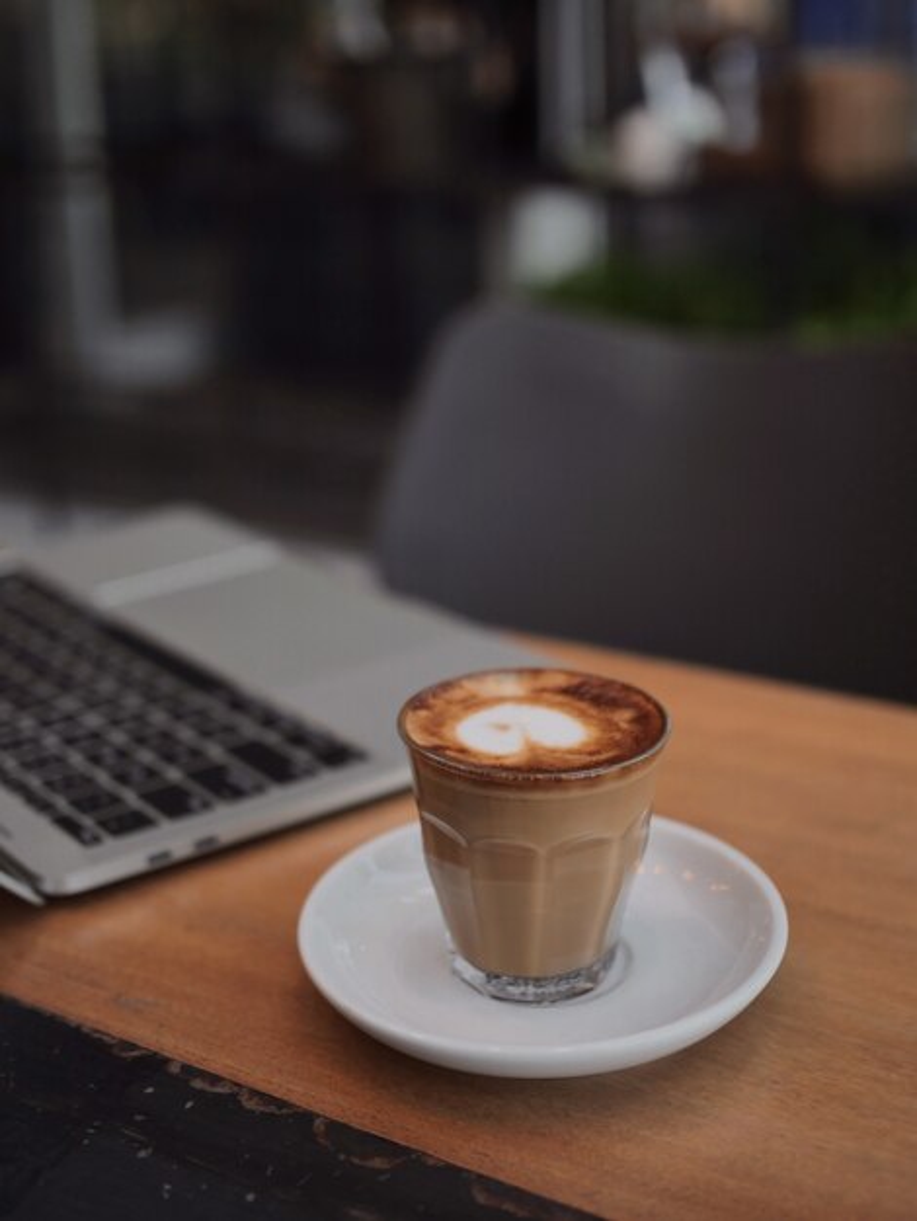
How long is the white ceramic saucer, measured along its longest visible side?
14.4 centimetres.
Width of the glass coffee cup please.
6.7 centimetres.
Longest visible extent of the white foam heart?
3.9 centimetres.
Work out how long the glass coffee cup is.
9.8 centimetres.
